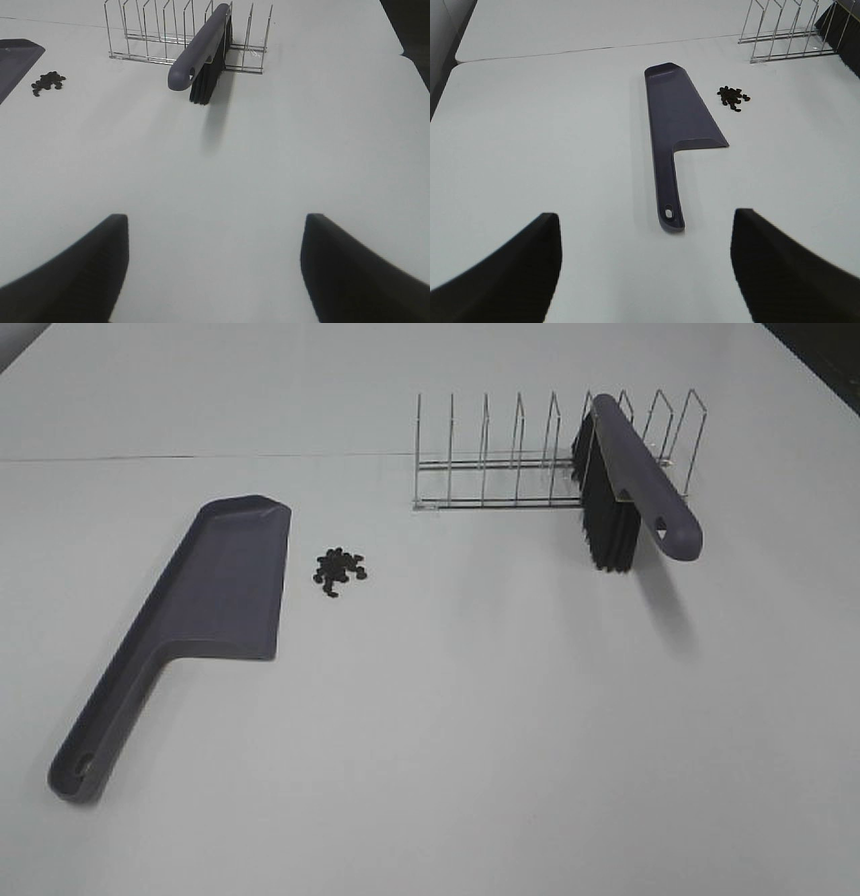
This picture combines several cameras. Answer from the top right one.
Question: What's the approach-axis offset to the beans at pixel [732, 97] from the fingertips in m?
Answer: Still 0.419 m.

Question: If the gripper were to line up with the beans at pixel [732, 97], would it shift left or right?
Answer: My answer: right.

